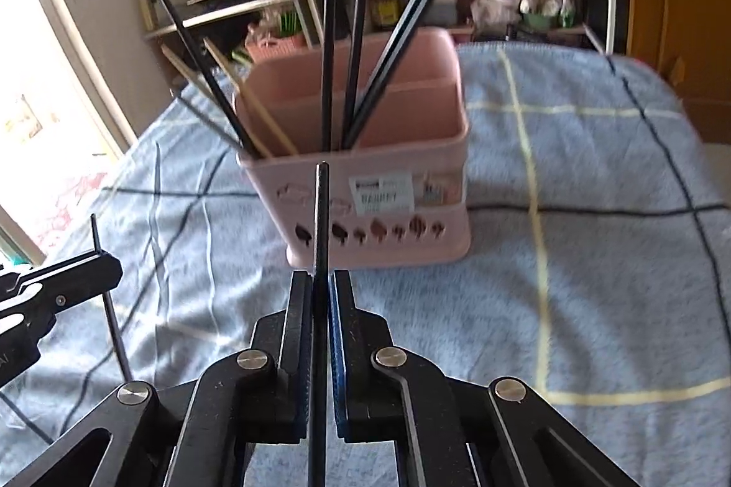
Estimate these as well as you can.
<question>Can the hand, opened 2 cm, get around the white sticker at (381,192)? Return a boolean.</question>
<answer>false</answer>
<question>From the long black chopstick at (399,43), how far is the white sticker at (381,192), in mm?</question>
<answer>98 mm</answer>
